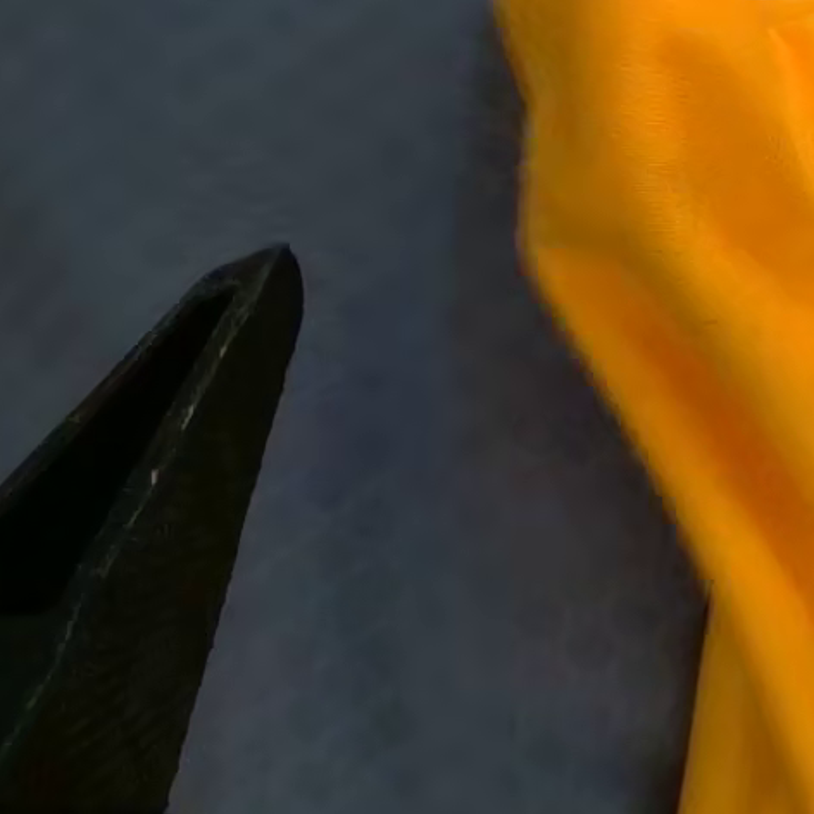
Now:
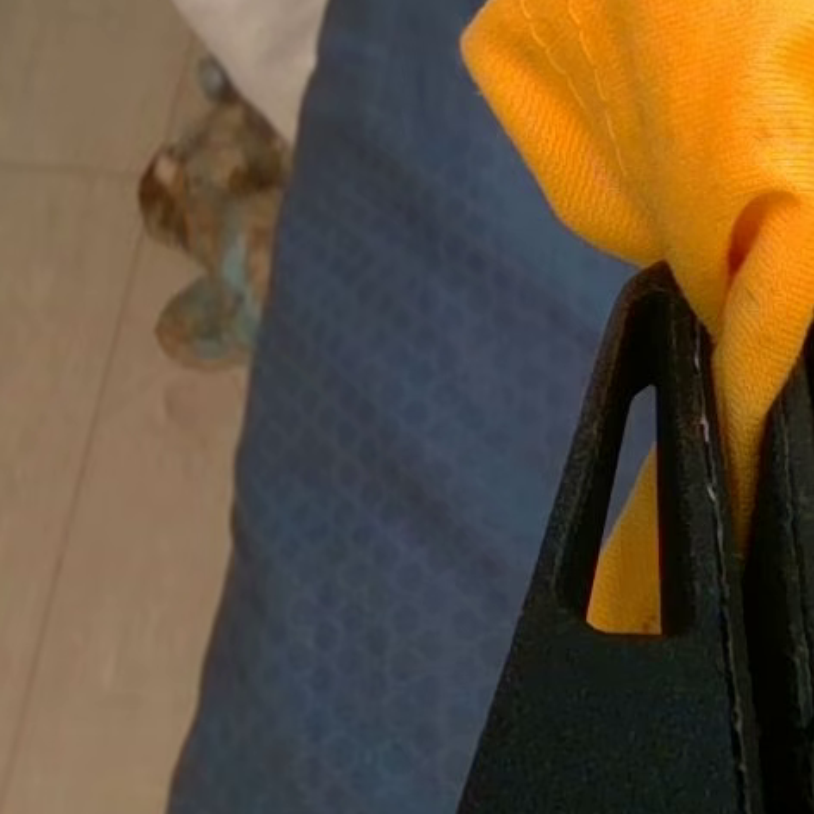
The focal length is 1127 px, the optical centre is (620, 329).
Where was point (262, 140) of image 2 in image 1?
out of view
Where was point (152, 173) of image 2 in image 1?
out of view
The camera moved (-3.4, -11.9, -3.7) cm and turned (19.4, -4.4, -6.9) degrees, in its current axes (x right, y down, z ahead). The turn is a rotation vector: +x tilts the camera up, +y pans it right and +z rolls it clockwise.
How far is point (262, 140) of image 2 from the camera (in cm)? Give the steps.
Same point in image 1: out of view, so can't triangulate
Estimated depth ≈ 95.1 cm
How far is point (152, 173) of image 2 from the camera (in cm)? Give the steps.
Same point in image 1: out of view, so can't triangulate
Estimated depth ≈ 96.7 cm
